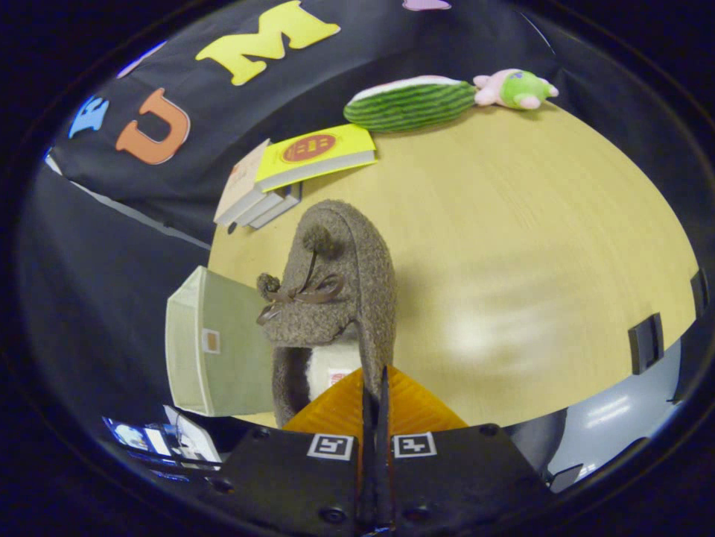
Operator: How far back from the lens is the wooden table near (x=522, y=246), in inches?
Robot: 11
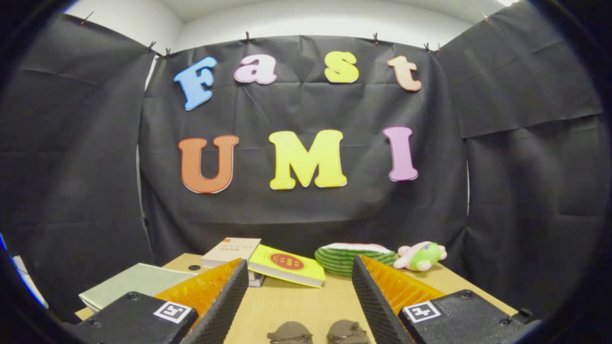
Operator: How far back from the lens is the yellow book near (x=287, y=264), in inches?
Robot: 26
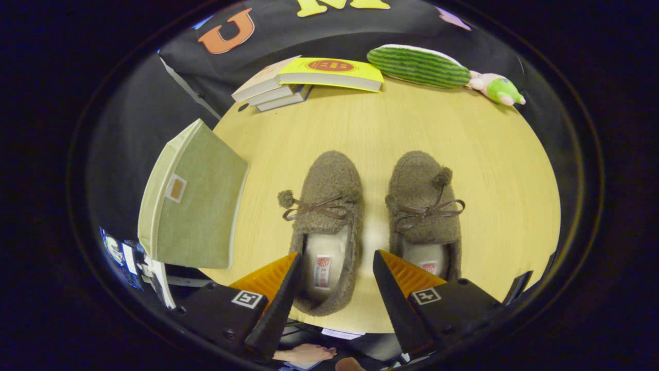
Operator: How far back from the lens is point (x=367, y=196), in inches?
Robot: 9
